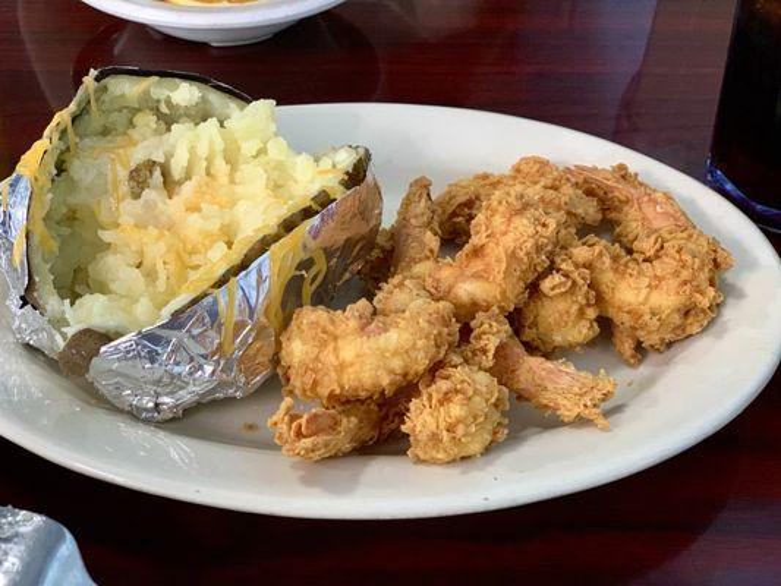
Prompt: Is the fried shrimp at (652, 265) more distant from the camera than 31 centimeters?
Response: yes

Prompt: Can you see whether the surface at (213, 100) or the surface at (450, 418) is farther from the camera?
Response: the surface at (213, 100)

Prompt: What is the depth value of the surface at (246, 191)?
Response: about 54.8 centimeters

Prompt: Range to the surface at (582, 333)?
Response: about 54.4 centimeters

